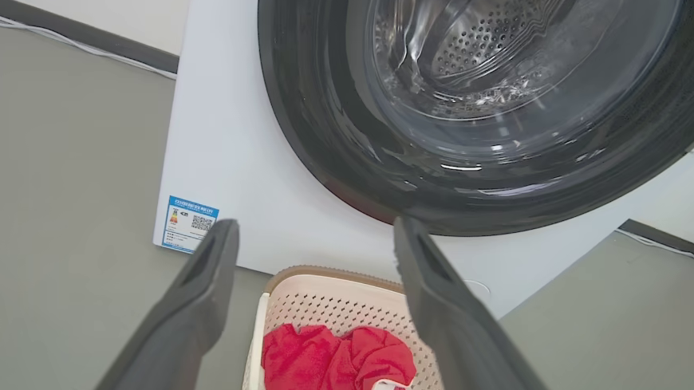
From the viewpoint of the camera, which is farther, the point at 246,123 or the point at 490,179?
the point at 490,179

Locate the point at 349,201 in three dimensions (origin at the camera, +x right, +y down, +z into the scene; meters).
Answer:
(0.001, 0.008, 0.504)

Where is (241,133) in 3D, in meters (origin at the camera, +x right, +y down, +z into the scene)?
(-0.123, -0.071, 0.446)

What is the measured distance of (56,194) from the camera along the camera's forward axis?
21.91 inches

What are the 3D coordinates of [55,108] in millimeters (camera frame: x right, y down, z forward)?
(-522, -155, 663)

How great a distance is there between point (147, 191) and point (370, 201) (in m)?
0.39

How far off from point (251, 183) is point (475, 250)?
1.146 feet

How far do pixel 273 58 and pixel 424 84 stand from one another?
192 millimetres

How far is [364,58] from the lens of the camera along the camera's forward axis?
0.42 metres

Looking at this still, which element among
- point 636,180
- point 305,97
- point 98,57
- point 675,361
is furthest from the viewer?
point 675,361

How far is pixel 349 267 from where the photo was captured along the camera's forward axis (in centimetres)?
61.4

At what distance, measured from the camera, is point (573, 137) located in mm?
512

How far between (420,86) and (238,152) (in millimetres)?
230

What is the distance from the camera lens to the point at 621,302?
3.796 ft

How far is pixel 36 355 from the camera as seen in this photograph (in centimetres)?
41.3

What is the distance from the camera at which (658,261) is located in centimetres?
150.1

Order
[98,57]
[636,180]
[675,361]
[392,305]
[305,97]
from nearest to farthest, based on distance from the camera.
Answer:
1. [305,97]
2. [636,180]
3. [392,305]
4. [98,57]
5. [675,361]

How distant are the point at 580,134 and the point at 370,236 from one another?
301 millimetres

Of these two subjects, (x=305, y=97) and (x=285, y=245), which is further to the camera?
(x=285, y=245)

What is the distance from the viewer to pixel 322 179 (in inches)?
18.58

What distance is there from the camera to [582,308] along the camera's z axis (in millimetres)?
1042

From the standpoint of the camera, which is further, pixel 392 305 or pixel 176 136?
pixel 392 305

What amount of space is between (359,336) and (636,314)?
1.02 m
